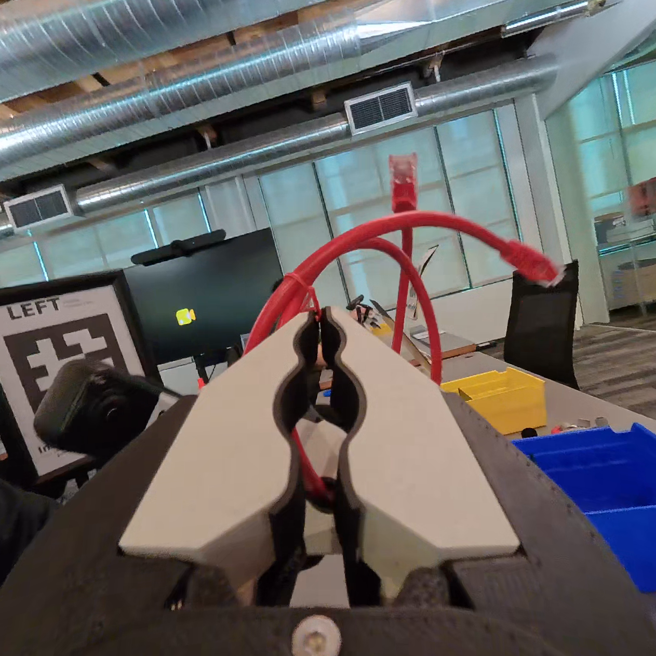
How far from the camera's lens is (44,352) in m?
0.650

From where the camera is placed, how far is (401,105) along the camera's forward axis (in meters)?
4.390

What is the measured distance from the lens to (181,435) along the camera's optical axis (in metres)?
0.081

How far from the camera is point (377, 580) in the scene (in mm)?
420

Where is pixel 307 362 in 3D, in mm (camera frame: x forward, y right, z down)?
(125, -6, 11)

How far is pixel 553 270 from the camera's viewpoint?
0.583 ft

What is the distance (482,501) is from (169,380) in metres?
5.235

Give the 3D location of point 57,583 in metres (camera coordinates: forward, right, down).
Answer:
(0.056, -0.038, 0.036)

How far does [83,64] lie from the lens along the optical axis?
2646 millimetres

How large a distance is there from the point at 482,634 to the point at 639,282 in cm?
576.8

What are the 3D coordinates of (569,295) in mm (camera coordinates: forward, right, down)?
(1525, 862, -108)

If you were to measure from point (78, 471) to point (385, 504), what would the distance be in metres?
0.740

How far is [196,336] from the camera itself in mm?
3932

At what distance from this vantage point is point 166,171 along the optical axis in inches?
180.44

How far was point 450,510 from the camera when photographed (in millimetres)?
68
